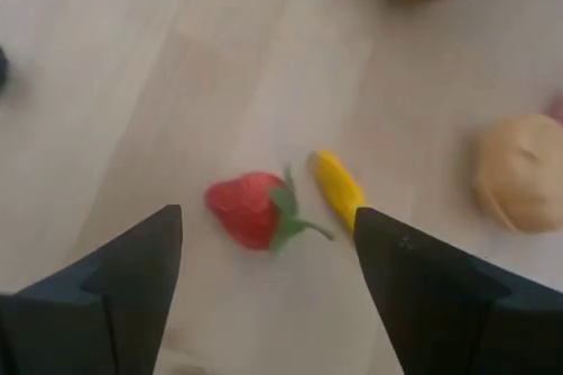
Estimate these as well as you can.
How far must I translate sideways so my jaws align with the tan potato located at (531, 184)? 12.0 cm to the right.
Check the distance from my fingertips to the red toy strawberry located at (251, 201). 3.6 cm.
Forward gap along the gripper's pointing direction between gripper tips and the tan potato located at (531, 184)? 5.0 cm.
